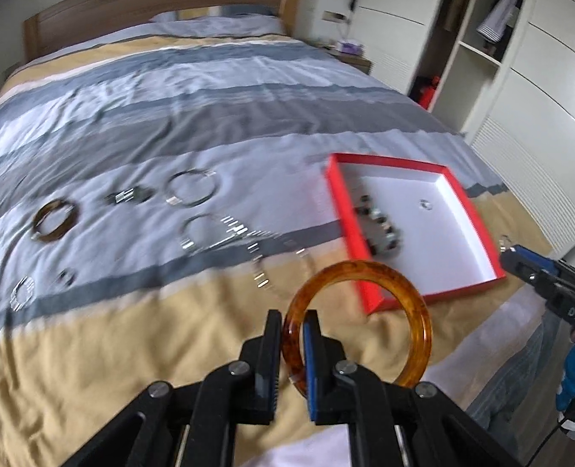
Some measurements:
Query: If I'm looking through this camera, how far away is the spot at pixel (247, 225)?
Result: Roughly 28.1 centimeters.
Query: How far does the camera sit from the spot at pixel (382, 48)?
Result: Close to 137.9 centimeters.
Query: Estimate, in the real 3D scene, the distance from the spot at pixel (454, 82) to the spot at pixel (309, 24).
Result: Around 109.7 centimeters.
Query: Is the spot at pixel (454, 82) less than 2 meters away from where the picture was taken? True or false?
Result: True.
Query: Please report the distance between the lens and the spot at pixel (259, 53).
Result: Around 81.6 centimeters.
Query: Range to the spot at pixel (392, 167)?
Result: 35.5 centimeters.
